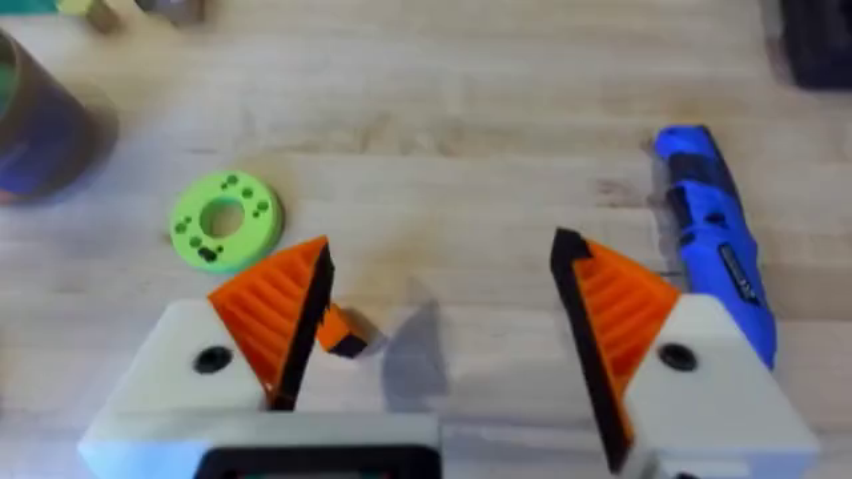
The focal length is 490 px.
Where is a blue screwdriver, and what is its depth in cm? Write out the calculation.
Position in the image: (712, 240)
Endpoints: (680, 257), (754, 239)
Size in pixels = √((754 - 680)² + (257 - 239)²) = 76 px
True size ≈ 5.8 cm
Depth = focal length × true size / size in pixels = 490 × 5.8 / 76 = 37.4 cm
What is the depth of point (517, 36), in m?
0.483
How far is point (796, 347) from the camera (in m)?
0.385
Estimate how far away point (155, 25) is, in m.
0.496
